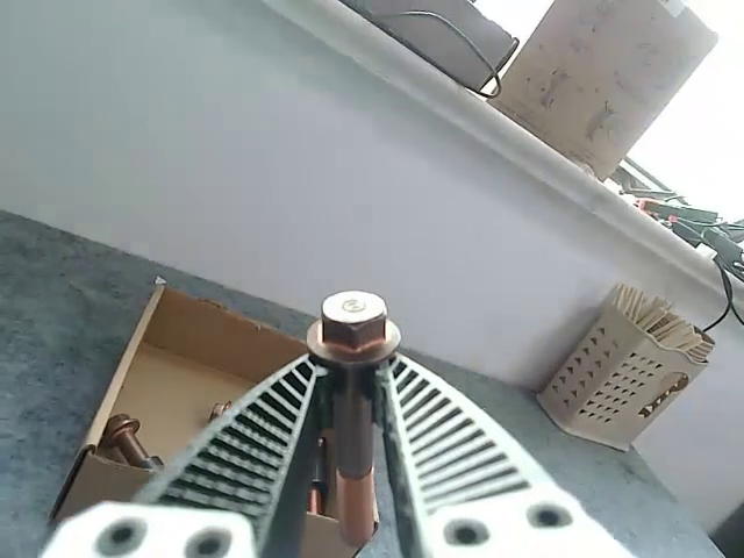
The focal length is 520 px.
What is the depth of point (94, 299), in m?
0.392
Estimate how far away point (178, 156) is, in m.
0.431
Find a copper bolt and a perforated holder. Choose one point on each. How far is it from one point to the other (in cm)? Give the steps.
Copper bolt: pixel (351, 396), depth ≈ 12.3 cm
Perforated holder: pixel (622, 377), depth ≈ 57.2 cm
Difference across the image ≈ 28.8 cm
Depth difference = 57.2 − 12.3 = 44.9 cm
Total distance = √(difference across the image² + depth difference²) = √(28.8² + 44.9²) = 53.3 cm
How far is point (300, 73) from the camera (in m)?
0.420
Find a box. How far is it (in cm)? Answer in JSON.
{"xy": [176, 385], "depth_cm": 35.8}
